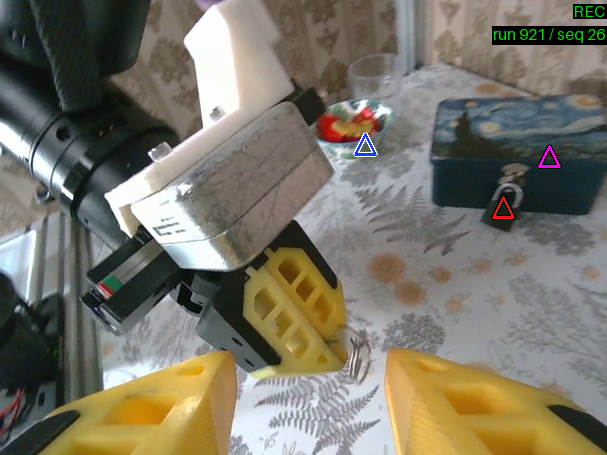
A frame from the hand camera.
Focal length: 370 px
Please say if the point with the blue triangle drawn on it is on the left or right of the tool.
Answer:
Right
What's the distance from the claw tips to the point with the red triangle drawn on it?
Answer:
0.375 m
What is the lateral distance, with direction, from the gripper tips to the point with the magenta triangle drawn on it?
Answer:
0.246 m right
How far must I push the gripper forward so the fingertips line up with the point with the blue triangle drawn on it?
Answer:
0.436 m
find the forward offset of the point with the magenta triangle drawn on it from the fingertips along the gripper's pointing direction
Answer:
0.292 m
